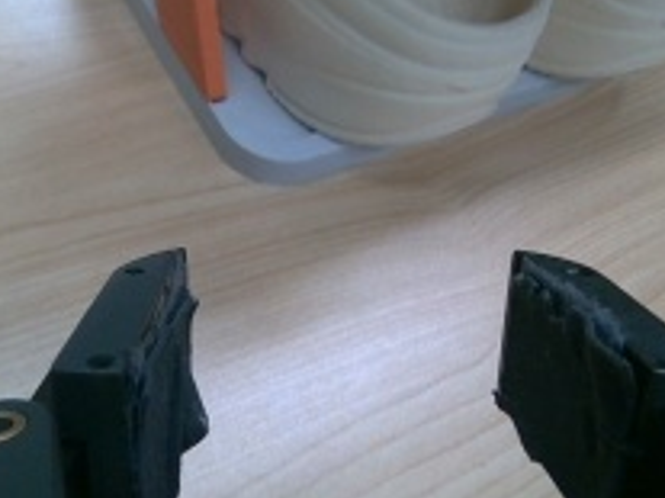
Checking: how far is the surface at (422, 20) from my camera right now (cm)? 20.0
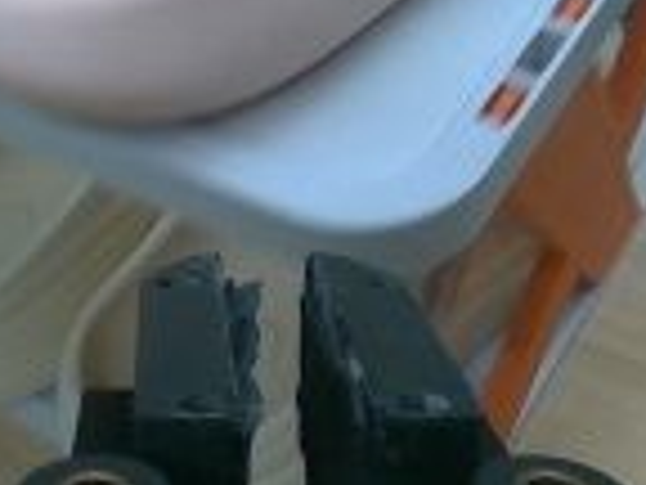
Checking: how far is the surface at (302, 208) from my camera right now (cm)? 14.9
